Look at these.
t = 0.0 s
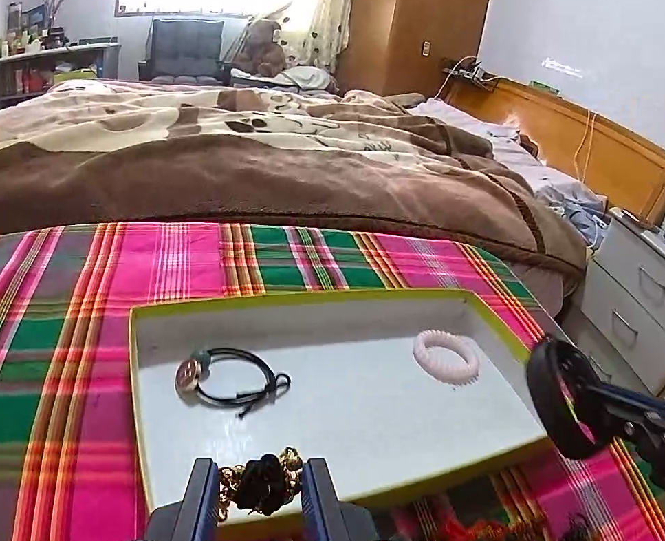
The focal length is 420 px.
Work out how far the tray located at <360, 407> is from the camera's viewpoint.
~25cm

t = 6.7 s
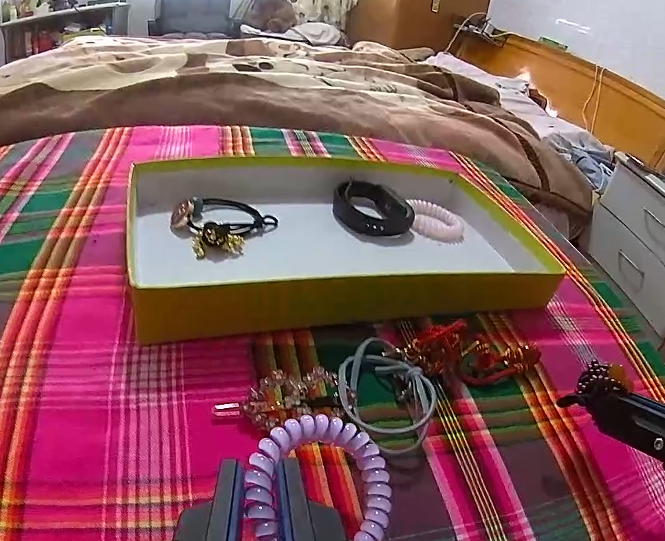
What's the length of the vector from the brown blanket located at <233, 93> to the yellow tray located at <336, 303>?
~74cm

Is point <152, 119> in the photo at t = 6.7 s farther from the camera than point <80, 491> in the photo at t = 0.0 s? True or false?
true

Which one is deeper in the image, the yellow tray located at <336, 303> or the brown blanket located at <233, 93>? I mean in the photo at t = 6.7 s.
the brown blanket

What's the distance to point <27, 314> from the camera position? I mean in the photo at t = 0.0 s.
~26cm

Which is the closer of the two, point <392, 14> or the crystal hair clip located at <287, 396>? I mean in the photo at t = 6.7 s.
the crystal hair clip located at <287, 396>

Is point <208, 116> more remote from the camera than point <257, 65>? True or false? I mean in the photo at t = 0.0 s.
false

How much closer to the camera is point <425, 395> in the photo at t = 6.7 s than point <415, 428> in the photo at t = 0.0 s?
8cm

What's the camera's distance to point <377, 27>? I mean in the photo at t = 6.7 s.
~224cm

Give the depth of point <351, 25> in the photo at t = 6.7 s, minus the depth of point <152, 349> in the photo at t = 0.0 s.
235cm

